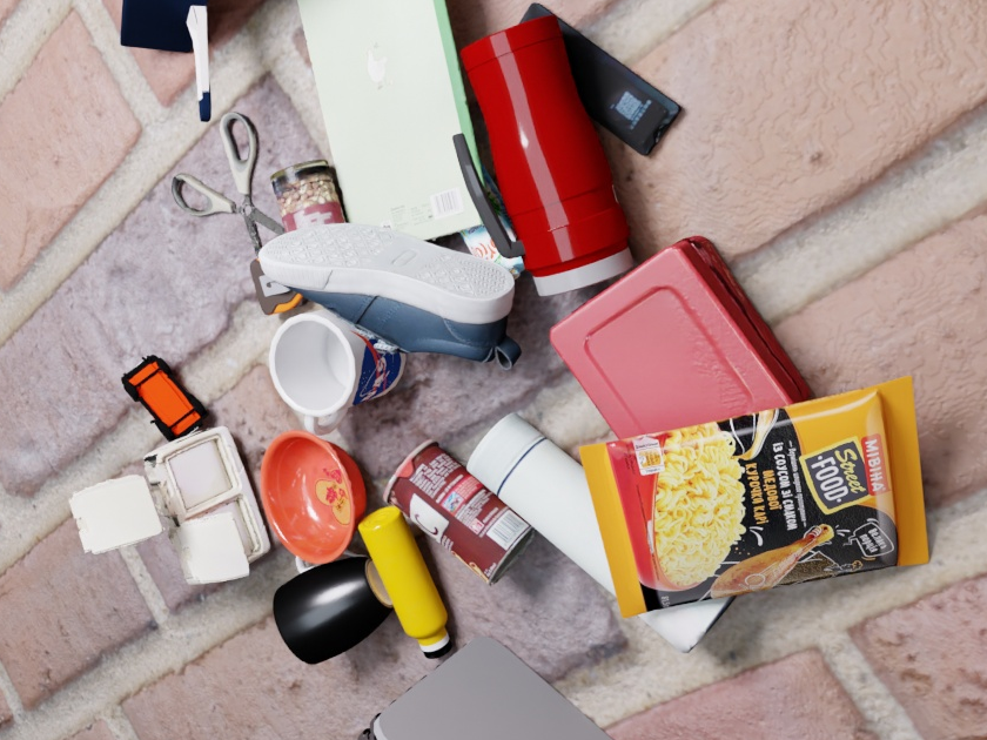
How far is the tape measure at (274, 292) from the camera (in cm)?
102.8
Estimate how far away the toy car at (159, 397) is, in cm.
113.2
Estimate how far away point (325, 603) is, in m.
1.00
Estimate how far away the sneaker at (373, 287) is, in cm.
91.1
